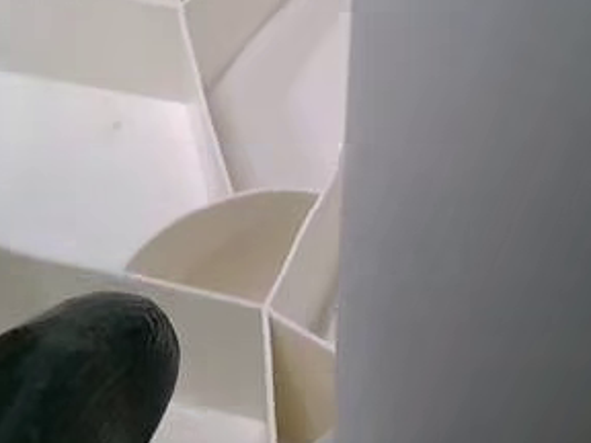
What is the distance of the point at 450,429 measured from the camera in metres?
0.06

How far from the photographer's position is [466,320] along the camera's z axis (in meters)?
0.06

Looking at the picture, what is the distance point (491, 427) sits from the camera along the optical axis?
5.7 cm

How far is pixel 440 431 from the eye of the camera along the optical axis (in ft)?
0.20

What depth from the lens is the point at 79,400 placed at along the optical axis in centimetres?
7.3

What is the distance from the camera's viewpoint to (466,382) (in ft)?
0.19

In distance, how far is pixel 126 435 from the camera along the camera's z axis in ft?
0.26
